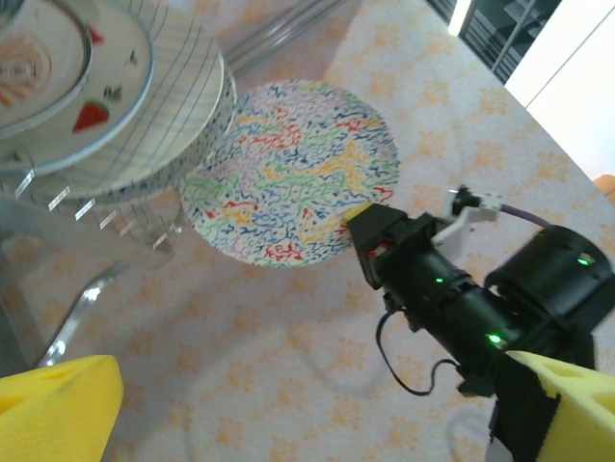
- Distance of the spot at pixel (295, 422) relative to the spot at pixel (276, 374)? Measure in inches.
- about 3.2 inches
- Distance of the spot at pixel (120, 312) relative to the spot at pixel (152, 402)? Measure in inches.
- about 6.8 inches
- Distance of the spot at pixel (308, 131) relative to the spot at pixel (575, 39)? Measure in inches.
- about 77.4 inches
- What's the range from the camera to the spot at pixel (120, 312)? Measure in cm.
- about 68.9 centimeters
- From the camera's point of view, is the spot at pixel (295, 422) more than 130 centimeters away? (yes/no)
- no
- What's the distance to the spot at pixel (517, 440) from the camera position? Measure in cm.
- about 8.6 centimeters
